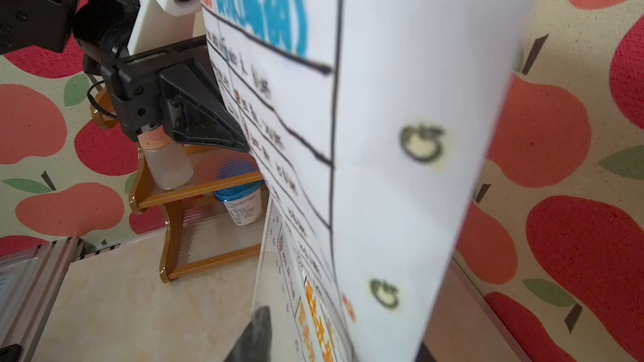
Compute the up-down displacement of the paper at <366, 19> from the gripper's pointing axis in the gripper frame. A rough figure will do.
=> Up 9 cm.
